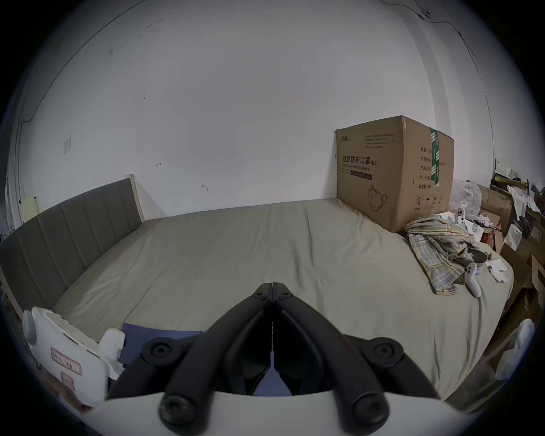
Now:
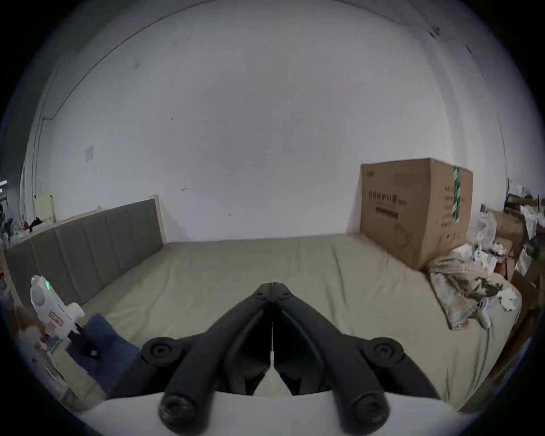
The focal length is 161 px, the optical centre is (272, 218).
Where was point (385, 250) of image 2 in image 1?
[360, 214]
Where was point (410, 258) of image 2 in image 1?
[386, 220]
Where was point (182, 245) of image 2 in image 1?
[158, 221]
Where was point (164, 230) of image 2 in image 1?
[141, 208]
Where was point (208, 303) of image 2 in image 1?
[175, 268]
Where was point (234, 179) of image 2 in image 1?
[205, 150]
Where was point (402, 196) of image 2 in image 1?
[375, 157]
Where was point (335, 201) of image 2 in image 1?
[308, 167]
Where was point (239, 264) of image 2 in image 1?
[209, 232]
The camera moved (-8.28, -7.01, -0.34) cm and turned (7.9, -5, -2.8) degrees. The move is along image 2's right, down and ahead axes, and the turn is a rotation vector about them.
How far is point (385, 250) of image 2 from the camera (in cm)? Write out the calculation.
Same point in image 1: (360, 214)
Lens distortion: too large to triangulate
Depth by eye ~ 75.2 cm
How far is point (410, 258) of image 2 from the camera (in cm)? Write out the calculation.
Same point in image 1: (386, 220)
Lens distortion: too large to triangulate
Depth by eye ~ 56.4 cm
